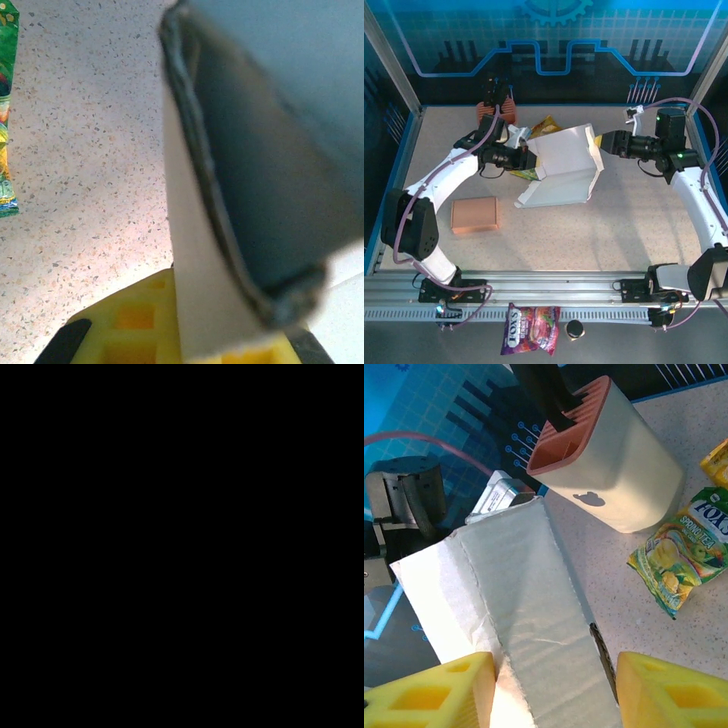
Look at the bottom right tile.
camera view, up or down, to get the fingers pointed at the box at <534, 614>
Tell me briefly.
It has to go up to point at the box at <534, 614>.
